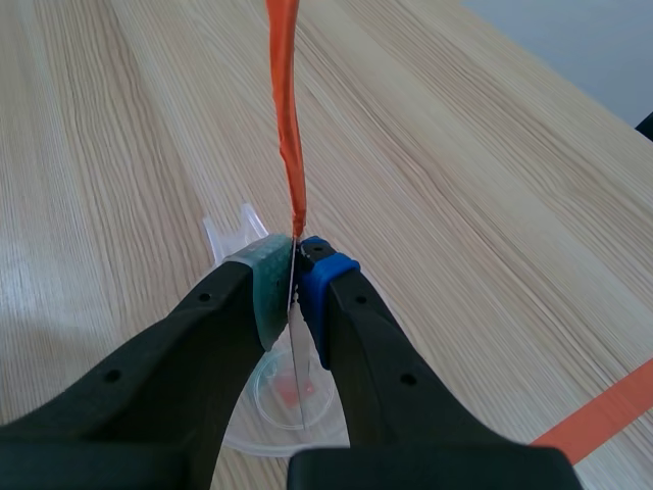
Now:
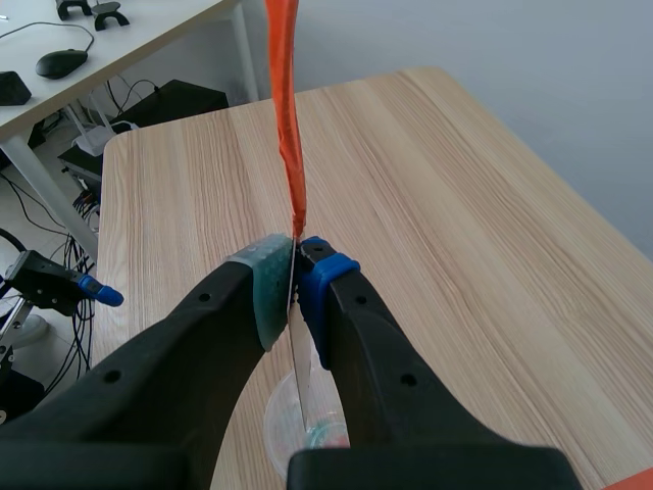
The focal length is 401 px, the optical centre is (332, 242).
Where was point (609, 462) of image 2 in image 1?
[627, 346]
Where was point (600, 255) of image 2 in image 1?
[579, 125]
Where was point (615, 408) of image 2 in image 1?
[623, 285]
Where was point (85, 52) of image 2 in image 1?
out of view
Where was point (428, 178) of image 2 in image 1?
[372, 54]
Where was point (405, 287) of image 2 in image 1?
[360, 175]
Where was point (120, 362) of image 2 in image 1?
on the gripper
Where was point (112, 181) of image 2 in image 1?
out of view
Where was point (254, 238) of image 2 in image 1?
[153, 133]
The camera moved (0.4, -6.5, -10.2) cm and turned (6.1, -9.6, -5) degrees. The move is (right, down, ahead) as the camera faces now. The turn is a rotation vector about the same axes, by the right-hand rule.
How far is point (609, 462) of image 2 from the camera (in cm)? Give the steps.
Same point in image 1: (627, 346)
Lens distortion: small
With the camera's turn undone = (627, 346) rotated by (-6.1, 9.6, 5) degrees = (748, 448)
Disparity in x = 748 - 609 = 139 px
Pixels from centre = 748 - 332 = 416 px
Depth = (focal length × move right - pixels from centre × move ahead) / disparity = (401 × 0.4 - 416 × (-10.2)) / 139 = (160.4 - (-4243.2)) / 139 = 4403.6 / 139 = 31.7 cm
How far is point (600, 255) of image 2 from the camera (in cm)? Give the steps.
Same point in image 1: (579, 125)
Lens distortion: small
With the camera's turn undone = (579, 125) rotated by (-6.1, 9.6, 5) degrees = (684, 185)
Disparity in x = 684 - 600 = 84 px
Pixels from centre = 684 - 332 = 352 px
Depth = (focal length × move right - pixels from centre × move ahead) / disparity = (401 × 0.4 - 352 × (-10.2)) / 84 = (160.4 - (-3590.4)) / 84 = 3750.8 / 84 = 44.7 cm
